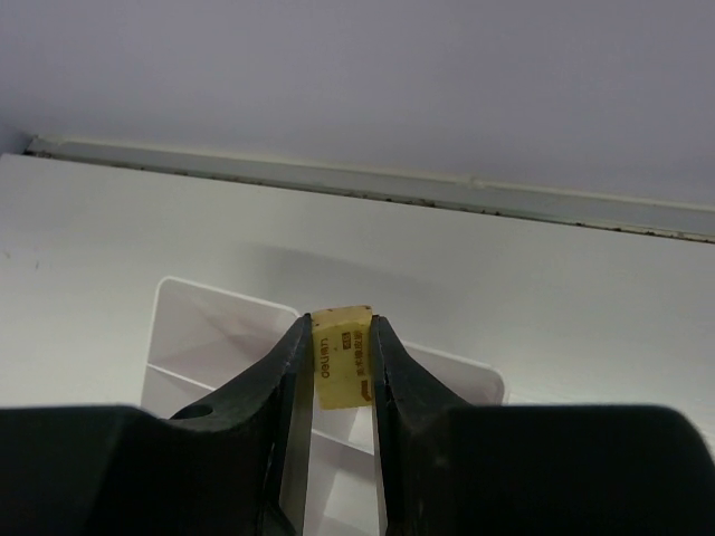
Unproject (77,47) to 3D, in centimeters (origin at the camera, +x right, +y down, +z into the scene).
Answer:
(-26.4, -21.0, 40.9)

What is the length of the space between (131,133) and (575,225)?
49.5 centimetres

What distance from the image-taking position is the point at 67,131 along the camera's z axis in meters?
0.571

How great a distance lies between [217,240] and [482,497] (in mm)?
434

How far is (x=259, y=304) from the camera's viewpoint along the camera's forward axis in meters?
0.227

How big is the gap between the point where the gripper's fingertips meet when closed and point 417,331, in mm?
201

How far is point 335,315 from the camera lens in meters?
0.139

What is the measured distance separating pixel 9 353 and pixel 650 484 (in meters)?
0.549

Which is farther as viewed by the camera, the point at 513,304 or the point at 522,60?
the point at 513,304

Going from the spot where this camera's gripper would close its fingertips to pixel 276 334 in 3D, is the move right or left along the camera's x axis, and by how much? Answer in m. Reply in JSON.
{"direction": "left", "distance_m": 0.046}

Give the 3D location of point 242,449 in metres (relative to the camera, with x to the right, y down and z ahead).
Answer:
(-0.015, 0.023, 0.056)

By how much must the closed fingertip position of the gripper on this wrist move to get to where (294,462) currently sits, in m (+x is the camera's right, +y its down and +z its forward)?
(-0.009, 0.022, -0.054)

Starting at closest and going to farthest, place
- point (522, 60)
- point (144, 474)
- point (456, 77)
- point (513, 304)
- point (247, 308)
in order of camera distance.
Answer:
point (144, 474) → point (247, 308) → point (522, 60) → point (456, 77) → point (513, 304)

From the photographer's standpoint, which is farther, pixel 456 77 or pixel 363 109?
pixel 363 109

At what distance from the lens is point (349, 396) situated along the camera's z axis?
136 mm

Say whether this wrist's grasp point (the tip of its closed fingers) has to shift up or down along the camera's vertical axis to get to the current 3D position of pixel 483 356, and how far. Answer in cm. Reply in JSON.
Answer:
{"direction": "down", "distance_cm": 4.3}

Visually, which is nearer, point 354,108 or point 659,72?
point 659,72

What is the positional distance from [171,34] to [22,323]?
32.6cm

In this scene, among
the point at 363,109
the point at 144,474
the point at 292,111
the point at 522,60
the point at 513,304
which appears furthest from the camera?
the point at 292,111

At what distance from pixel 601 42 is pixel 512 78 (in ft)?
0.183

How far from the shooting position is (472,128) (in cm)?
34.6

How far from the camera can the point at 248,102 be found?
1.325ft

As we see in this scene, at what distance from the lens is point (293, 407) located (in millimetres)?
92

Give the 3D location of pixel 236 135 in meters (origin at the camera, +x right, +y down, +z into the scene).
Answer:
(-0.129, -0.142, 0.460)

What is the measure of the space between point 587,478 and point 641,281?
34.1 cm

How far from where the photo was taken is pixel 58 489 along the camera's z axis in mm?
30

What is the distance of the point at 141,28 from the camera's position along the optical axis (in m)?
0.360
